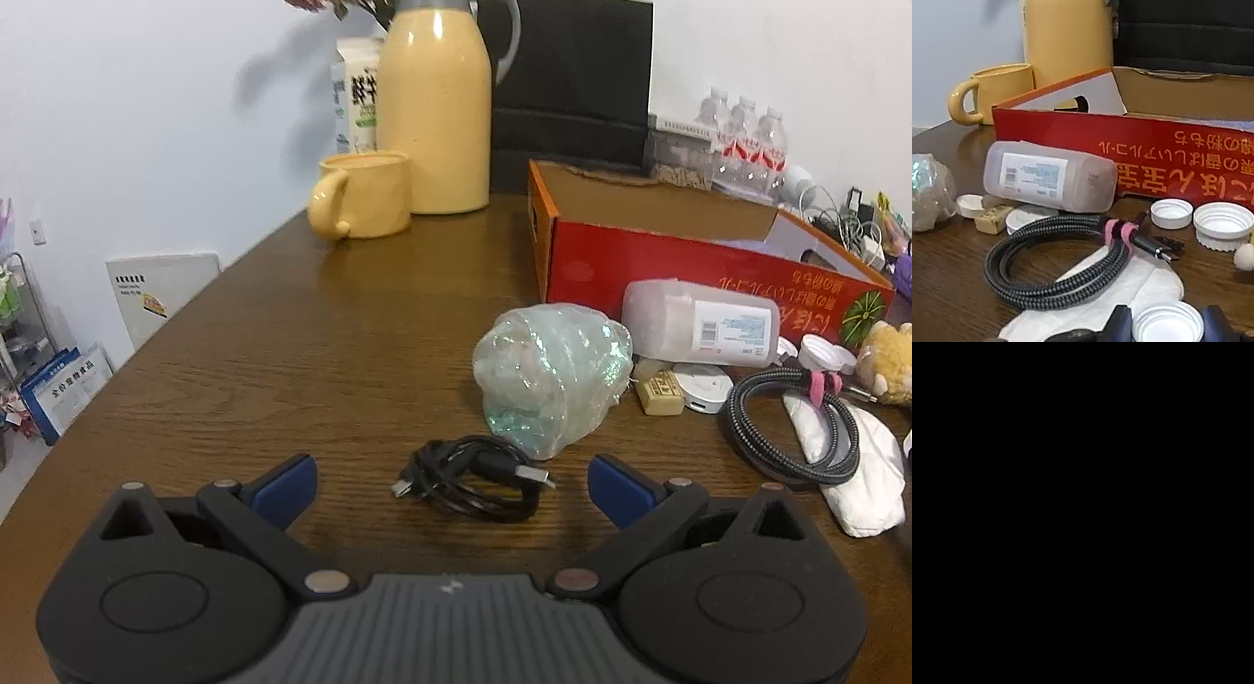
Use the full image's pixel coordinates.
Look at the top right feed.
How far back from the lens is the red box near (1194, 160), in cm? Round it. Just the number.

28

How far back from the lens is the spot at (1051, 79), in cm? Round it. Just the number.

61

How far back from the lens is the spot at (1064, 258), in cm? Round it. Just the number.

26

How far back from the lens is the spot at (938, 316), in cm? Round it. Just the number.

22

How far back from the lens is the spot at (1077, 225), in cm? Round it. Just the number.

26

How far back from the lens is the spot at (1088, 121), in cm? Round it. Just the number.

31

